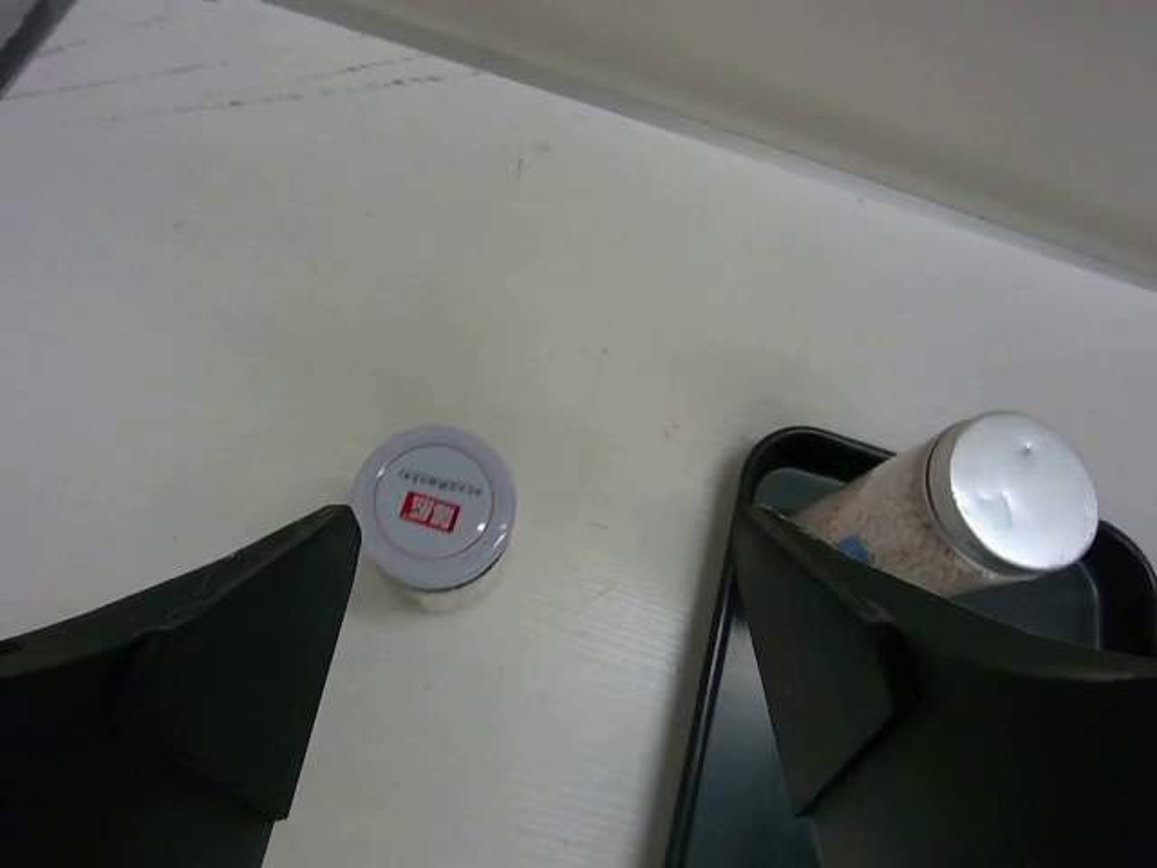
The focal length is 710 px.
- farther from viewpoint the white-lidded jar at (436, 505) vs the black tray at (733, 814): the black tray
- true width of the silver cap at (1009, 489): 0.057 m
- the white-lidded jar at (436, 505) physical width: 0.063 m
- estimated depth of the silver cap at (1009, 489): 0.237 m
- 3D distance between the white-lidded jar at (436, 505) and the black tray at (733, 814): 0.210 m
